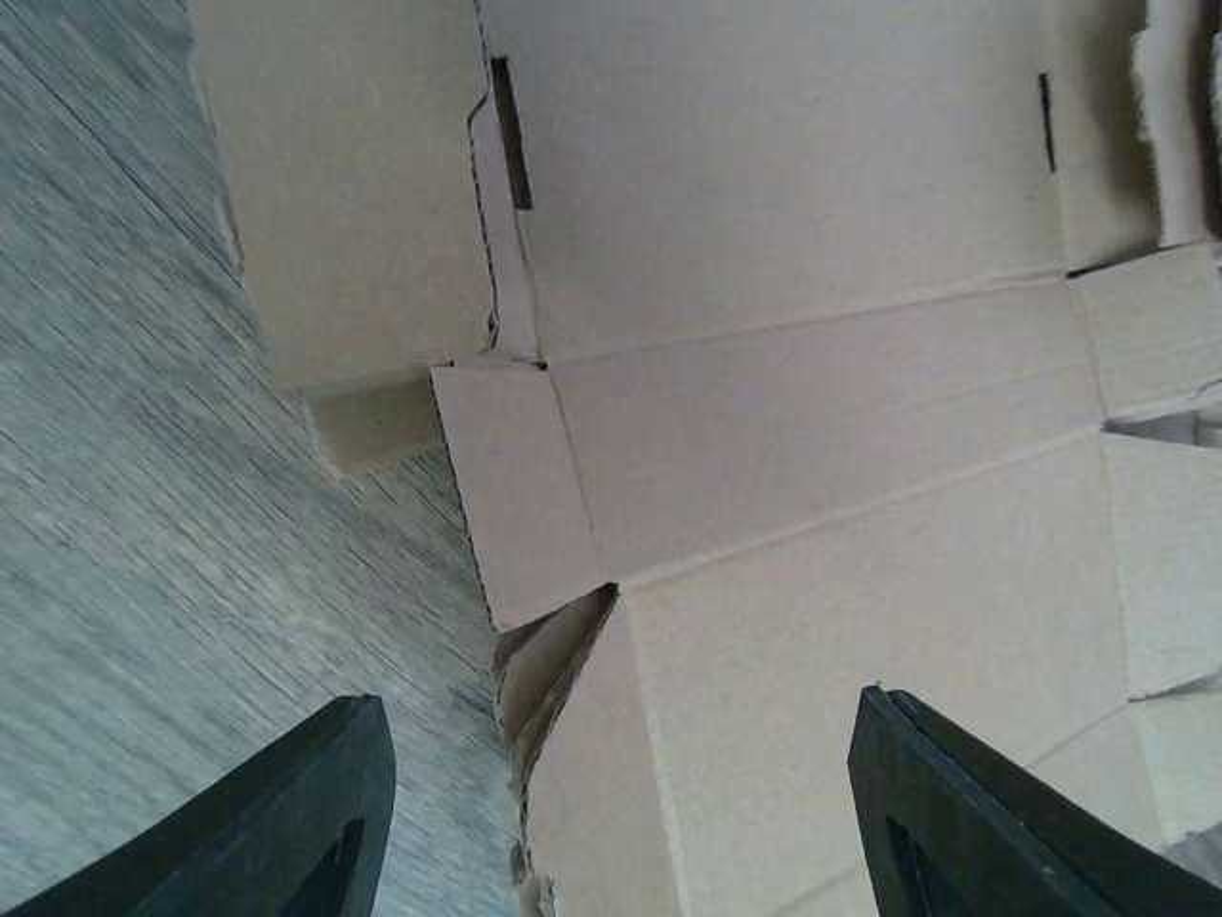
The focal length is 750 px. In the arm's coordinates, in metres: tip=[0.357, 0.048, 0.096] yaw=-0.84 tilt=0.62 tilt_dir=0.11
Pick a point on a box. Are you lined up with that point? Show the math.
Box: at (802, 383)
Where the gripper would land if lowered straight down: (522, 663)
Gap right in the image ≈ 0.073 m
Gap up in the image ≈ 0.059 m
Image right, in the arm's axes = (cos(yaw), sin(yaw)) = (cos(-0.84), sin(-0.84)) = (0.667, -0.745)
Image up, in the arm's axes = (-sin(yaw), cos(yaw)) = (0.745, 0.667)
Move = gap right × image right + gap up × image up = 0.073 × (0.667, -0.745) + 0.059 × (0.745, 0.667) = (0.093, -0.015) m
Target = tip + move = (0.357, 0.048) + (0.093, -0.015) = (0.450, 0.033) m
Distance to move = √(0.093² + (-0.015)²) = 0.094 m
Lined up (within 0.02 m)? 0.094 ≥ 0.02, so no
